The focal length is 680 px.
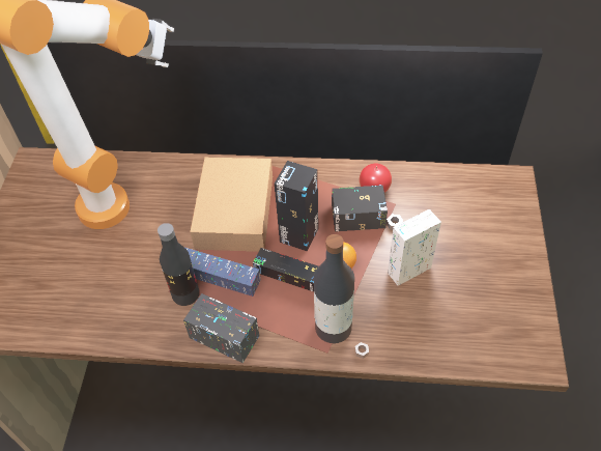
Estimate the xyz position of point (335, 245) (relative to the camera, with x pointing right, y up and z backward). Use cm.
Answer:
(5.9, -3.3, -116.4)

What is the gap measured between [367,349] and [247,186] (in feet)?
1.530

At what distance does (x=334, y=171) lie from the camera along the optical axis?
1669 millimetres

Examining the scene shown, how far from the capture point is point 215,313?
135.1cm

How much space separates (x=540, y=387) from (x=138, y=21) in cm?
105.2

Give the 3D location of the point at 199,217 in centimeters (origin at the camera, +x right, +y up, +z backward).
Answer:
(-22.4, 1.8, -150.9)

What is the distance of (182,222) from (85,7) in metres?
0.531

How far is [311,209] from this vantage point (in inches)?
57.10

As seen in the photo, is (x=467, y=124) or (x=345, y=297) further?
(x=467, y=124)

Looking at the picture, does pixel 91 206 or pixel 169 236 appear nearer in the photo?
pixel 169 236

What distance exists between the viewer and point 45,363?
196.2 cm

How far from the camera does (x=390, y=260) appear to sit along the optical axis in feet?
4.734

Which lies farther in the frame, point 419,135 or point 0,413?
point 419,135

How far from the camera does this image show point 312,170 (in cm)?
139.7

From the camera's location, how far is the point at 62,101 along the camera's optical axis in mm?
1303

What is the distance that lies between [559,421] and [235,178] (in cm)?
130.8

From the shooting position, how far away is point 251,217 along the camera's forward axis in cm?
150.4
